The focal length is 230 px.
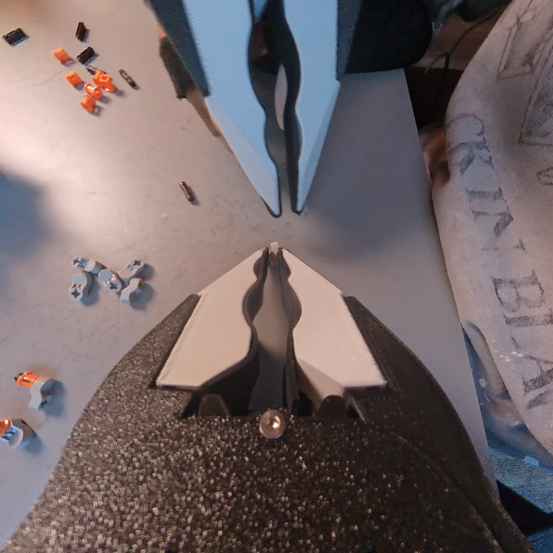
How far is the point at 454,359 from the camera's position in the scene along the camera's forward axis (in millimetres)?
153

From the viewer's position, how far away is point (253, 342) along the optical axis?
76mm

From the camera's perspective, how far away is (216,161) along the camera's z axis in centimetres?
17.3

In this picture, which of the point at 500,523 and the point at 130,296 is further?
the point at 130,296

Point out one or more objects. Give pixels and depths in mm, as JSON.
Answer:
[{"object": "grey table", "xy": [353, 167], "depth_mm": 183}]

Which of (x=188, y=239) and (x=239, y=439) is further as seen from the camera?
(x=188, y=239)

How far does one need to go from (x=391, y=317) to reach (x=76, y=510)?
0.162m

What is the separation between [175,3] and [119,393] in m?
0.136

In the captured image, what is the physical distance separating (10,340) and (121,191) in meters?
0.107

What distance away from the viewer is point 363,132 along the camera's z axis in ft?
0.633

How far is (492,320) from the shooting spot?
0.141m

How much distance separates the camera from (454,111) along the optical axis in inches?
7.04

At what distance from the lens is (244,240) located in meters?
0.160

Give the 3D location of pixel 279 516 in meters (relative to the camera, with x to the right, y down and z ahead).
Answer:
(0.001, 0.041, 0.040)

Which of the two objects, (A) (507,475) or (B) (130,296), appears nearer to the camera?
(B) (130,296)

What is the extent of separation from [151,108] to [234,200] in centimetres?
10.1

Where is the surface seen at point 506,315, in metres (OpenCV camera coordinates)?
(0.138, 0.023, 0.140)

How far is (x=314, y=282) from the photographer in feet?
0.345
